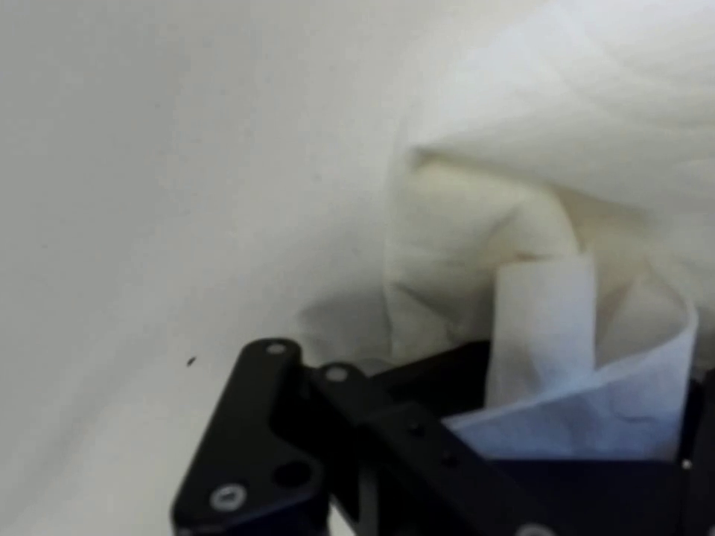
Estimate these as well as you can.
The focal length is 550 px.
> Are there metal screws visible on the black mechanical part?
Yes, there are.
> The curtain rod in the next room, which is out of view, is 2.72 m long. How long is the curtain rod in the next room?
2.72 m
> in the picture how much farther away pixel (x=288, y=340) is than the spot seen at (x=624, y=149)
Round it.
Approximately 1 in.
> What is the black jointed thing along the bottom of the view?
It is a mechanical gripper, made of dark linked pieces.
> distance from camera to pixel (x=450, y=282)? Round it.
5 in or so.
> Please tell me whether pixel (x=634, y=65) or pixel (x=230, y=349) is farther from the camera.
Pixel (x=230, y=349) is more distant.
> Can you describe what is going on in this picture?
A black gripper is at the bottom of the view, up against some crumpled, folded white material. The material lies on a plain, pale surface with a small dark speck on it.
> I want the one farther from the camera, pixel (x=398, y=292) or pixel (x=110, y=423).
That would be pixel (x=110, y=423).
